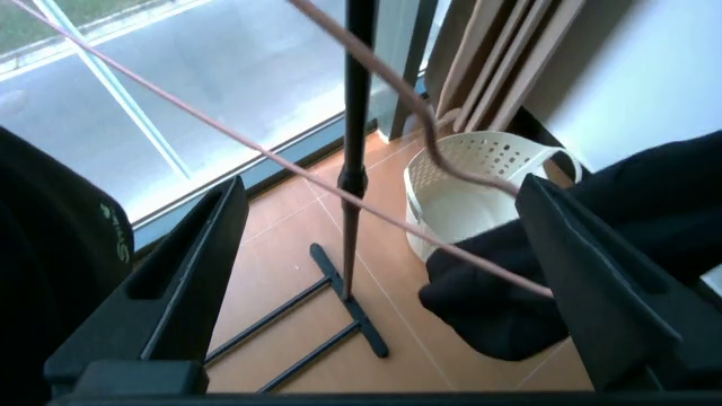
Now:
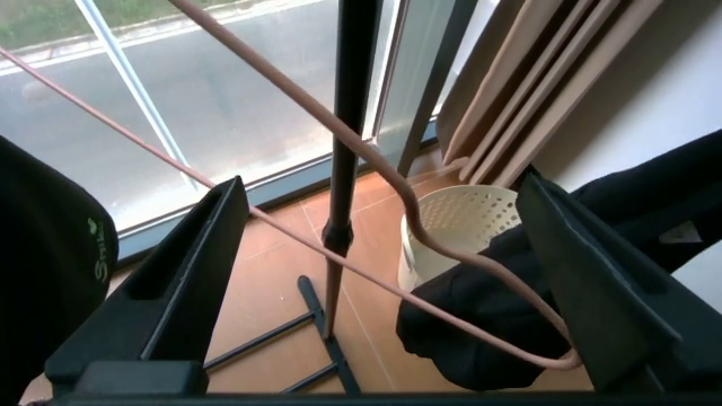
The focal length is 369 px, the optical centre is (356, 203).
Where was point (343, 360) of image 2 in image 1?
[364, 317]
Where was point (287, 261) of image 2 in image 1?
[296, 232]
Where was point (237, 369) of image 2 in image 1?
[266, 339]
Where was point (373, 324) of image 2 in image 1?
[389, 280]
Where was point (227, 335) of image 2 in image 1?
[249, 310]
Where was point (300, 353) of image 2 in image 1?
[322, 316]
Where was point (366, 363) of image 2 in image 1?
[386, 317]
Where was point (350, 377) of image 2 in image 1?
[373, 332]
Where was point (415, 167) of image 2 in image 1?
[409, 125]
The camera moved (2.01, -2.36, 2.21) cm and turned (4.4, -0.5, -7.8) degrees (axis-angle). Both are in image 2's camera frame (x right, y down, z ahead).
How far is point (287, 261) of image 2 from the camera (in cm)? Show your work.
In image 1: (296, 232)
Lens distortion: small
Without the rotation = (296, 232) rotated by (-4.4, 0.5, 7.8) degrees = (293, 252)
Shift in y = 252 - 261 = -9 px, too small to triangulate
Depth by eye ≈ 122.4 cm
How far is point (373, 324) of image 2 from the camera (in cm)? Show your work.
In image 1: (389, 280)
Lens distortion: small
Without the rotation = (389, 280) rotated by (-4.4, 0.5, 7.8) degrees = (380, 314)
Shift in y = 314 - 324 = -10 px
Pixels from centre = 314 - 203 = 111 px
Depth = (focal length * move down - pixels from centre * move ahead) / shift = (369 * (-2.36) - 111 * 2.21) / (-10) = (-870.84 - 245.31) / (-10) = -1116.15 / (-10) = 111.6 cm
